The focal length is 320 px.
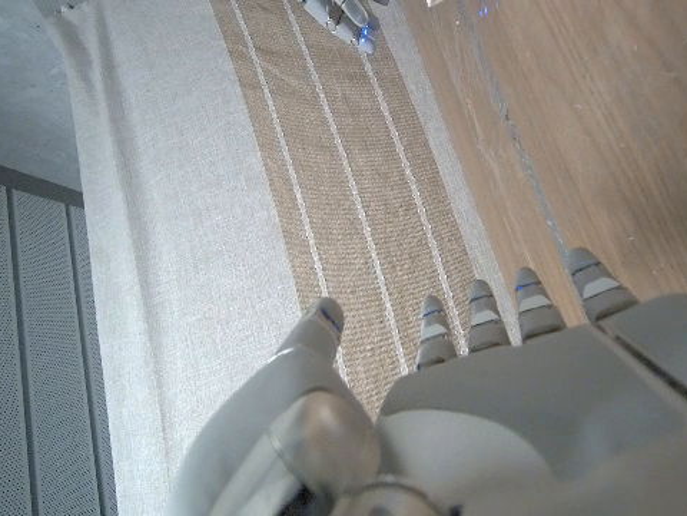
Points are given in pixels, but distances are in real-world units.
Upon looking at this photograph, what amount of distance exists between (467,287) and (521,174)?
24.7 centimetres

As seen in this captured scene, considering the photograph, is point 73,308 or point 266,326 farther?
point 73,308

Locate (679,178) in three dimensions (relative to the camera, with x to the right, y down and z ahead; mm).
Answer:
(151, -33, 125)

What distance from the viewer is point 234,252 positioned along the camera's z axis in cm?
64.7

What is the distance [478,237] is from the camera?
0.524 meters

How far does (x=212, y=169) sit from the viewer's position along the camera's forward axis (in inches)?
27.51

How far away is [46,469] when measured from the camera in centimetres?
103.0

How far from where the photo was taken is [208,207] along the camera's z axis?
0.684m

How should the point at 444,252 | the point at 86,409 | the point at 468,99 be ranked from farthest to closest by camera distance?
the point at 86,409 > the point at 444,252 > the point at 468,99

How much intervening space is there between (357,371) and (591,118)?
45.8 centimetres

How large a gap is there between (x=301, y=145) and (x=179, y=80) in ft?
1.129

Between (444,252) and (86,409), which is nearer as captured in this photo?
(444,252)

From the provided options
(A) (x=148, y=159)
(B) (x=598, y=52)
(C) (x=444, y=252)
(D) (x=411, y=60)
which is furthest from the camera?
(A) (x=148, y=159)

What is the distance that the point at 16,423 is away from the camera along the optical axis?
103.1cm

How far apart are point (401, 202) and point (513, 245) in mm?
222

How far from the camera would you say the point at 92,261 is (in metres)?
0.746

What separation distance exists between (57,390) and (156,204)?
2.740 feet

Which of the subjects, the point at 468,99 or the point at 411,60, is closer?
the point at 468,99

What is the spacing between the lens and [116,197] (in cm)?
76.2

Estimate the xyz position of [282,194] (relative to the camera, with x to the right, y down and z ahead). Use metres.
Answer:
(-0.112, -0.112, 0.638)

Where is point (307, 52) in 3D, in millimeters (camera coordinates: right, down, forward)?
(-69, -385, 684)

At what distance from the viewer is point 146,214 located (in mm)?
729

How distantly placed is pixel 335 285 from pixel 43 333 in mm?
1165
